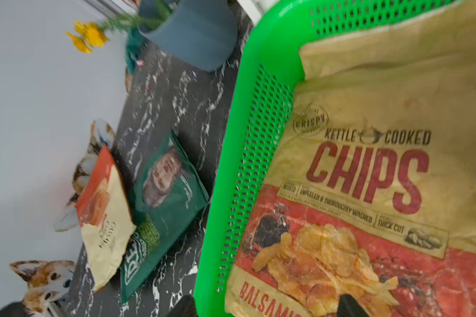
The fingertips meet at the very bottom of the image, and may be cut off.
Aligning the claw with the green basket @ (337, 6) in the gripper frame takes 7 cm to the right and 13 cm up.
Measured from the fingertips, the green-white cassava chips bag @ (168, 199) is 37 cm away.
The green basket lies ahead of the gripper tips, along the gripper axis, by 23 cm.
